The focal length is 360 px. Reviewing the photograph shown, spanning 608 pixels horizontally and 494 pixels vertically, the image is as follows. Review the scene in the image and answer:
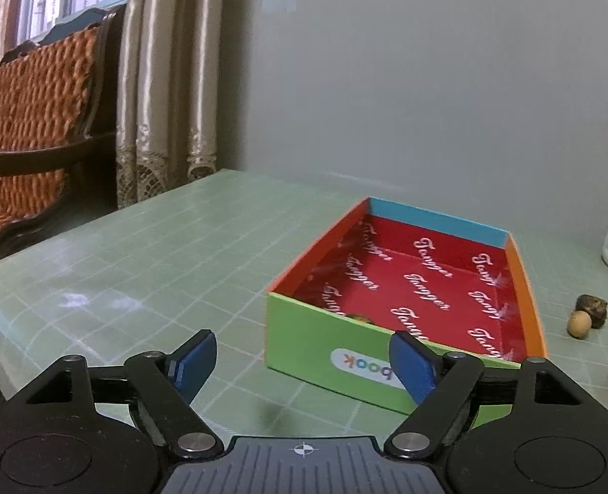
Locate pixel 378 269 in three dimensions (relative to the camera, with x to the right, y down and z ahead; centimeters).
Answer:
(7.7, 2.4, 36.9)

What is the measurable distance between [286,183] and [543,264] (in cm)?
44.4

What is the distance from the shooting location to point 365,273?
14.20 inches

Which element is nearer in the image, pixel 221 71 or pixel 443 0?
pixel 443 0

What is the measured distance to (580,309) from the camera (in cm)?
29.7

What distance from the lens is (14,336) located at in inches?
8.30

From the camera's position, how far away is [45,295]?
260 millimetres

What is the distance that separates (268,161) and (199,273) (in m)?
0.453

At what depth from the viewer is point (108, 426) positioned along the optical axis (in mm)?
60

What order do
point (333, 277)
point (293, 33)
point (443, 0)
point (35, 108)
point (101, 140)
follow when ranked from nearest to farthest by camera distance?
point (333, 277) → point (443, 0) → point (293, 33) → point (101, 140) → point (35, 108)

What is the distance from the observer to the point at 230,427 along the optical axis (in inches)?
6.99

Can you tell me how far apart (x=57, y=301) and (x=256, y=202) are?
331mm

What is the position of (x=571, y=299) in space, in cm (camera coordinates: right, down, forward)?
(31.6, 6.2, 34.3)

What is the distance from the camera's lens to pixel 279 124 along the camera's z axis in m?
0.699

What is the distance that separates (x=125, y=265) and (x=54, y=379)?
274 millimetres

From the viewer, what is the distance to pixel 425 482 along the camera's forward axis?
0.049 meters

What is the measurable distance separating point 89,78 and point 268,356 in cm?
79.1

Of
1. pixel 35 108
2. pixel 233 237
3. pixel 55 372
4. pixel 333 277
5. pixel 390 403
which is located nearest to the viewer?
pixel 55 372

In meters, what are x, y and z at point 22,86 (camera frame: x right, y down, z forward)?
(-0.897, -0.514, 0.818)

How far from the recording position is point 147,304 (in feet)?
0.902

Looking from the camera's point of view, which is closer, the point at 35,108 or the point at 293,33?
the point at 293,33

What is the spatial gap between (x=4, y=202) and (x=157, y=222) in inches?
34.71

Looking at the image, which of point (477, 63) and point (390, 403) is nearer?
point (390, 403)
